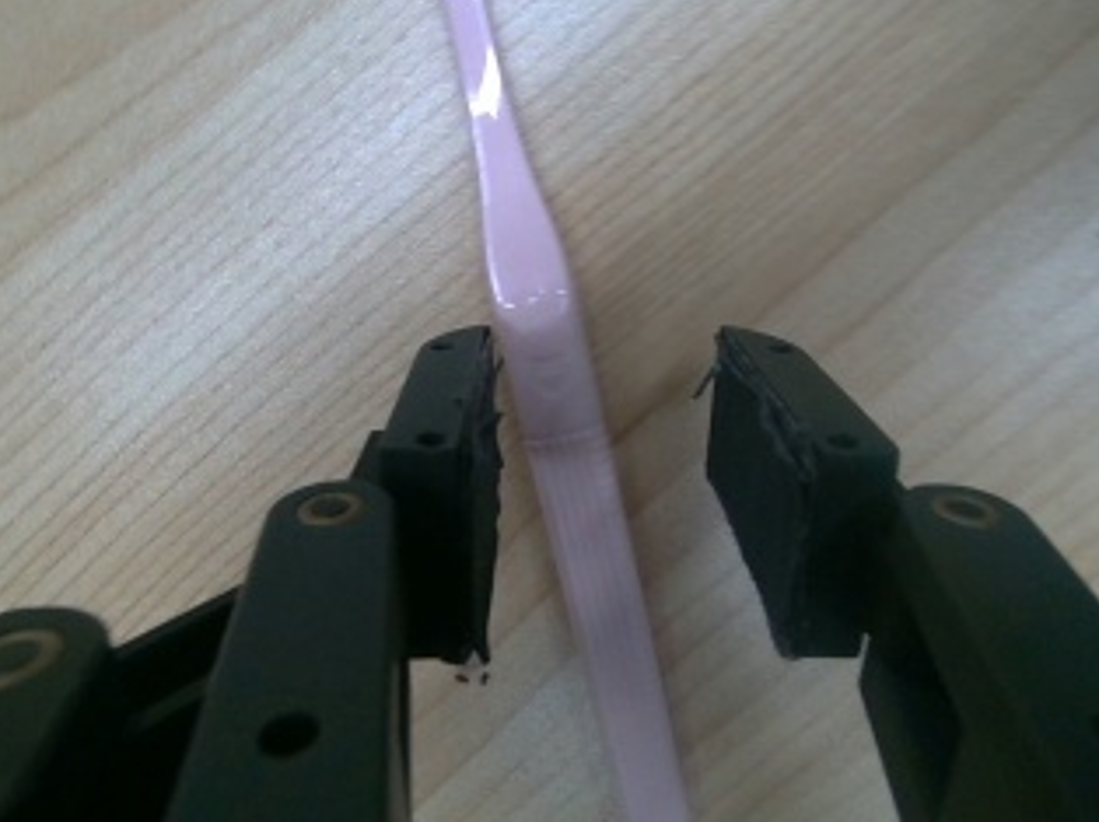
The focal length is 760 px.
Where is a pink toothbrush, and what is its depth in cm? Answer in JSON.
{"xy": [537, 313], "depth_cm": 11.7}
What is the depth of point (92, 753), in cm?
5.6
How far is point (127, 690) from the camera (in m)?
0.06
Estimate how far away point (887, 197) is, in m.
0.11
